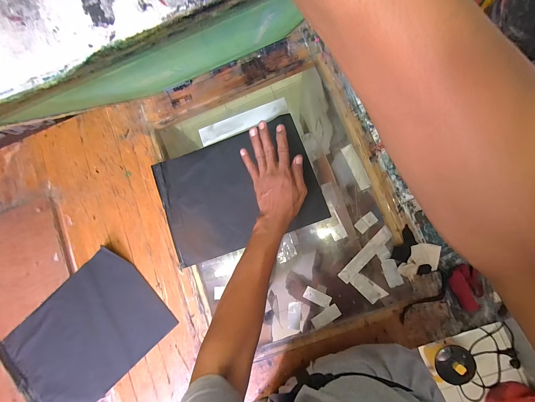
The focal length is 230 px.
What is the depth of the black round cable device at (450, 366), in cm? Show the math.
Opposite edges: (434, 365), (476, 365)
Real span ≈ 19.5 cm
Apparent span = 476 - 434 = 42 px
Depth = focal length · real span / apparent span = 230 · 19.5 / 42 = 106.8 cm
